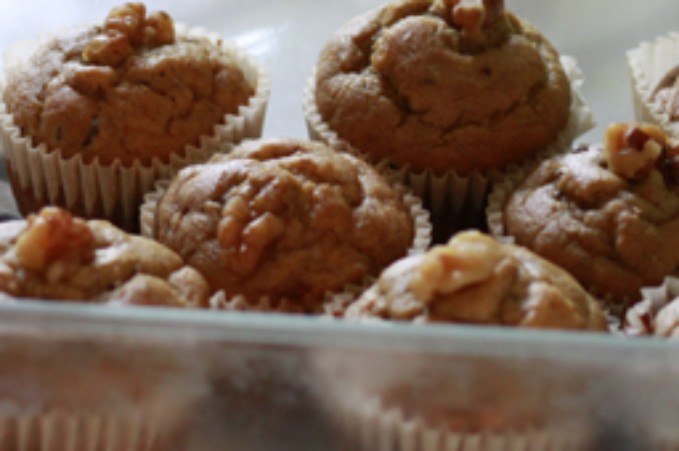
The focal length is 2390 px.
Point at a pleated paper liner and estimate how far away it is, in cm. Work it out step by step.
Location: (460, 187)
Edge pixels: (311, 136), (590, 128)
Size in the image = sqrt((590 - 311)^2 + (136 - 128)^2) = 279 px
Physical size ≈ 6.9 cm
Distance = focal length * physical size / size in the image = 2390 * 6.9 / 279 = 59.1 cm
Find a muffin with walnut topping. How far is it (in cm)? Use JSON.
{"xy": [64, 380], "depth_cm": 47.6}
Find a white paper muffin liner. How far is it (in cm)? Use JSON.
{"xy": [672, 279], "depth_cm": 54.2}
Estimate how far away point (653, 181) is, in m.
0.550
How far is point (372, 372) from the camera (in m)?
0.470
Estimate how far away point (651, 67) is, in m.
0.627
